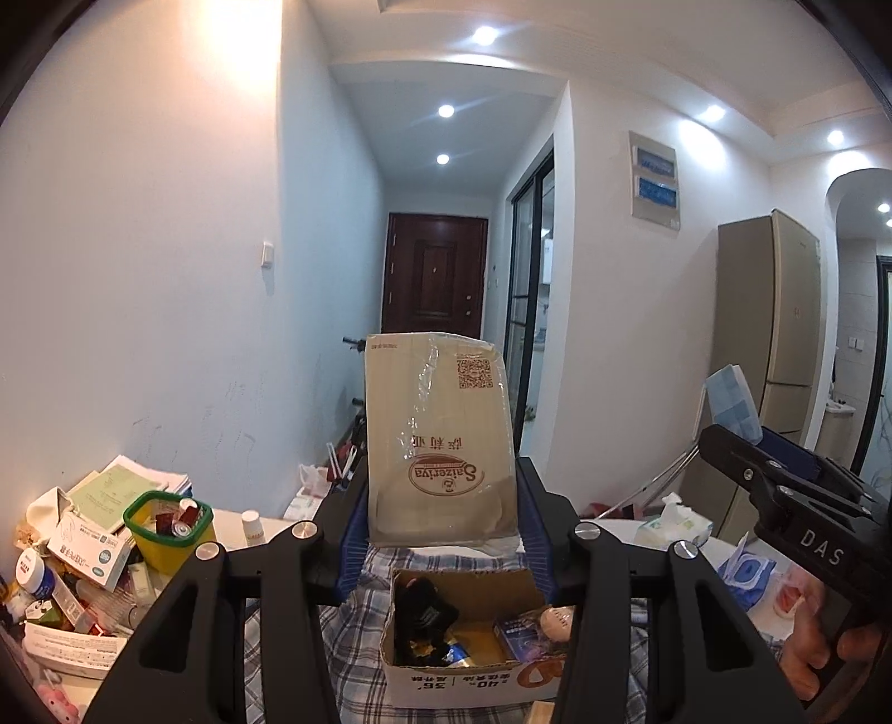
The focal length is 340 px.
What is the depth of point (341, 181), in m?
1.879
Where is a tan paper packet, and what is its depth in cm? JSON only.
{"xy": [441, 440], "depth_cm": 10.6}
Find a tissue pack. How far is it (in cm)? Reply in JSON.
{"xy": [675, 524], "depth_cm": 42.7}
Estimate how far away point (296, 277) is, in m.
1.464
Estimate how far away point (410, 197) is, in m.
3.743
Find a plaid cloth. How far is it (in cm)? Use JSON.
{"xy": [346, 630], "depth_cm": 30.9}
